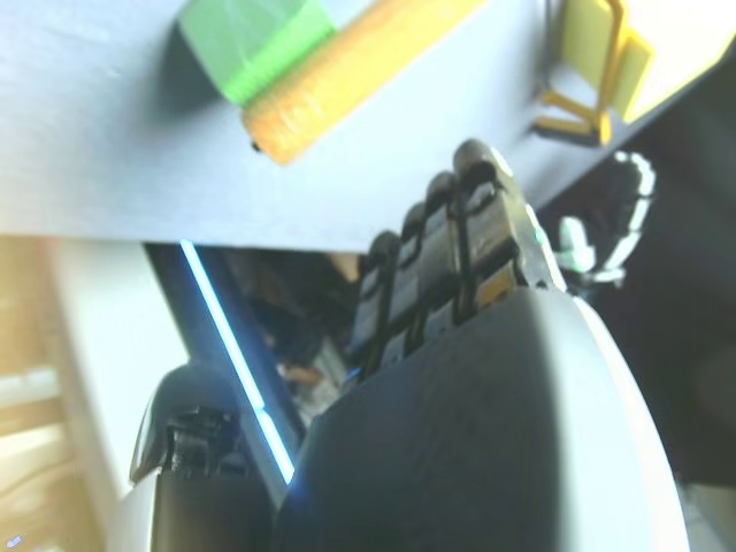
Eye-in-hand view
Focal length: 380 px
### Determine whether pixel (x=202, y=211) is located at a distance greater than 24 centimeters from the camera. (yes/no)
yes

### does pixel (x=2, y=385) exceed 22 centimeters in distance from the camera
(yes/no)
yes

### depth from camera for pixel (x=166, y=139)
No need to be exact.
23 centimeters

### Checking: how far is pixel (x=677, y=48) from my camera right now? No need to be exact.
29 centimeters

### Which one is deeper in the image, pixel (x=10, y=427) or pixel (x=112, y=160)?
pixel (x=10, y=427)

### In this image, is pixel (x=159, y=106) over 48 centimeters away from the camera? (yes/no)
no

